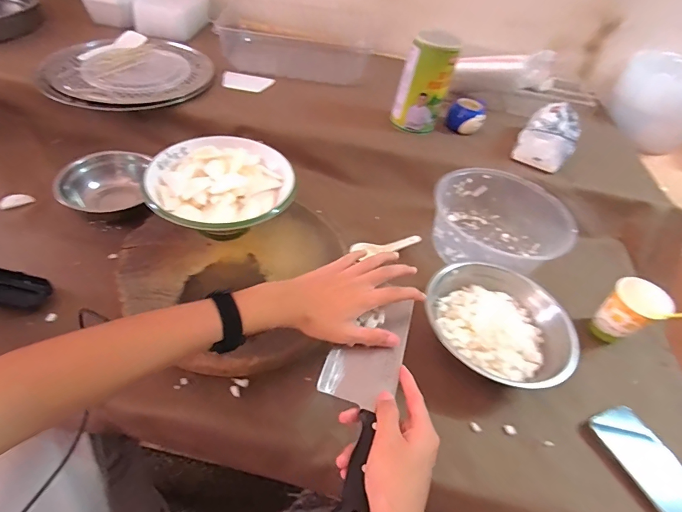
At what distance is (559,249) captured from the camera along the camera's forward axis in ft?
2.279

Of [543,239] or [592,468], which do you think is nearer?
[592,468]

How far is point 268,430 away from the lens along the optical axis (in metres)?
0.520

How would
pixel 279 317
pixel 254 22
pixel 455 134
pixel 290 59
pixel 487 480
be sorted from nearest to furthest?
pixel 279 317, pixel 487 480, pixel 455 134, pixel 290 59, pixel 254 22

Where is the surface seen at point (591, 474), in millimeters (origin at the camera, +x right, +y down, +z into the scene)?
(312, 274, 540)

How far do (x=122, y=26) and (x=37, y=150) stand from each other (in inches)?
19.02

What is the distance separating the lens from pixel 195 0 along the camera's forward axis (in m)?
1.058

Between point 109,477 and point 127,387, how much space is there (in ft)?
0.956

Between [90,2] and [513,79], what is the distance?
106.0 cm

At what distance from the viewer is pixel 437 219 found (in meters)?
0.782

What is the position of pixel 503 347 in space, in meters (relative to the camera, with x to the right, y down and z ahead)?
(0.228, 0.129, 0.595)

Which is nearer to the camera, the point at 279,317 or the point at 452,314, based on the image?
the point at 279,317

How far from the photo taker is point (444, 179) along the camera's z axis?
2.491ft

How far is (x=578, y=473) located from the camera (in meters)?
0.538

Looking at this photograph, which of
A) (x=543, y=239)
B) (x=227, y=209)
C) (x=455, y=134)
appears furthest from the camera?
(x=455, y=134)

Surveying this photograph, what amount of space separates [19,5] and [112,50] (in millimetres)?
328

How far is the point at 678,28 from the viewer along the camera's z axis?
119.9cm

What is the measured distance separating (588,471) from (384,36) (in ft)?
3.832

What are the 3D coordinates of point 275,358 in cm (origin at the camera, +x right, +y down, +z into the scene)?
(-9.1, 13.9, 53.9)

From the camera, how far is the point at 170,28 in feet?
3.417

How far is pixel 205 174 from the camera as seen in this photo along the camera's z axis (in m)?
0.629

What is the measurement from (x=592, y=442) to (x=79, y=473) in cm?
67.5

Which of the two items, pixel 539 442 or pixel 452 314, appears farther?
pixel 452 314
